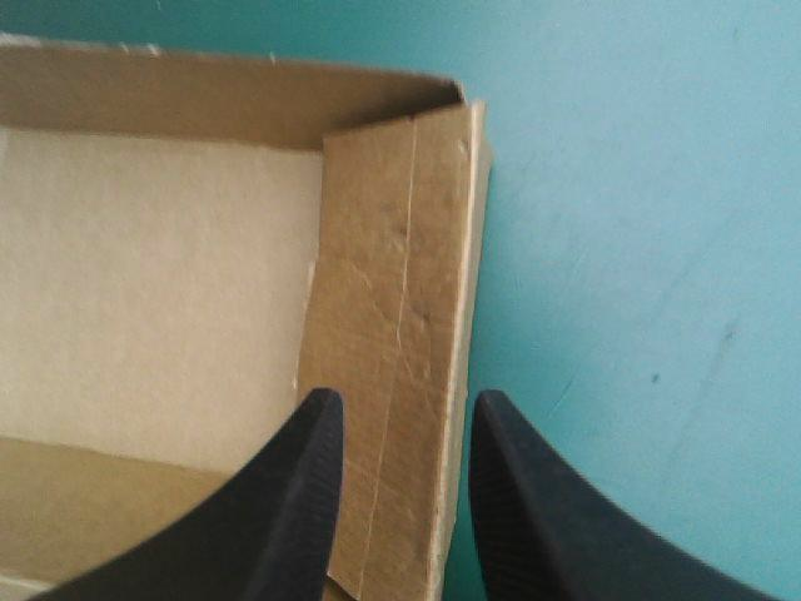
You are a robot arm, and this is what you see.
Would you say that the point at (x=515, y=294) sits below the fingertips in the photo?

no

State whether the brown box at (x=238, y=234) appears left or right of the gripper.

left

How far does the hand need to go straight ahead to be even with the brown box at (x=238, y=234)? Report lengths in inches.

about 8.0 inches

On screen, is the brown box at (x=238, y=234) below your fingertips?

no

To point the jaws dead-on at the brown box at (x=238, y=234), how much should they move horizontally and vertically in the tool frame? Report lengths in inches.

left by 3.4 inches / down by 0.9 inches

